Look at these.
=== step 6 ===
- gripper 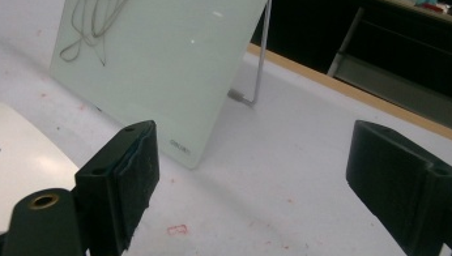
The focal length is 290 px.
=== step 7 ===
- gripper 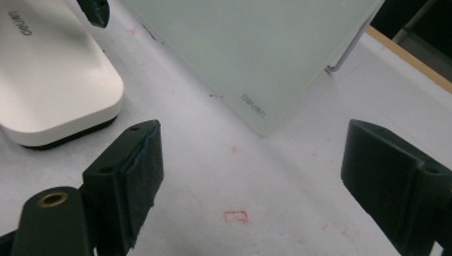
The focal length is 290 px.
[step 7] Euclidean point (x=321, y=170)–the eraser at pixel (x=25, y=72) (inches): 7.4
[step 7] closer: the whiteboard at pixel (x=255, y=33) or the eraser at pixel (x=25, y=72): eraser
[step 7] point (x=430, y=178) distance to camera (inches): 2.6
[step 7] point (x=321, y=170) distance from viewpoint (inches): 7.9
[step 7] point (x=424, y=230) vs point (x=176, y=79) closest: point (x=424, y=230)
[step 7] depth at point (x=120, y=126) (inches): 6.7
